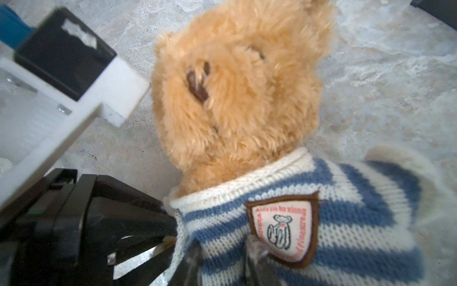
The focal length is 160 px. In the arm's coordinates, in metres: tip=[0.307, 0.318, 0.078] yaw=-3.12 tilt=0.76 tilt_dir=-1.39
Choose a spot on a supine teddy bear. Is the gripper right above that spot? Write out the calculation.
Supine teddy bear: pixel (237, 85)
Spot straight below the gripper: (218, 246)
Error right in the image: about 0.015 m
Error up in the image: about 0.072 m
Image right, in the arm's axes = (cos(yaw), sin(yaw)) = (cos(-3.12), sin(-3.12)) = (-1.000, -0.022)
Image up, in the arm's axes = (-sin(yaw), cos(yaw)) = (0.022, -1.000)
Move = error right * image right + error up * image up = 0.015 * (-1.000, -0.022) + 0.072 * (0.022, -1.000) = (-0.013, -0.072) m
New position = tip + move = (0.307, 0.318) + (-0.013, -0.072) = (0.294, 0.246) m
Length of the move = sqrt((-0.013)^2 + (-0.072)^2) = 0.073 m
Lined up (within 0.02 m)? 0.073 >= 0.02, so no
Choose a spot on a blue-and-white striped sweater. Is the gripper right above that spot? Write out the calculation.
Blue-and-white striped sweater: pixel (367, 250)
Spot straight below the gripper: (218, 246)
Error right in the image: about 0.067 m
Error up in the image: about 0.004 m
Image right, in the arm's axes = (cos(yaw), sin(yaw)) = (cos(-3.12), sin(-3.12)) = (-1.000, -0.022)
Image up, in the arm's axes = (-sin(yaw), cos(yaw)) = (0.022, -1.000)
Move = error right * image right + error up * image up = 0.067 * (-1.000, -0.022) + 0.004 * (0.022, -1.000) = (-0.067, -0.005) m
New position = tip + move = (0.307, 0.318) + (-0.067, -0.005) = (0.240, 0.313) m
Length of the move = sqrt((-0.067)^2 + (-0.005)^2) = 0.067 m
Lined up (within 0.02 m)? 0.067 >= 0.02, so no
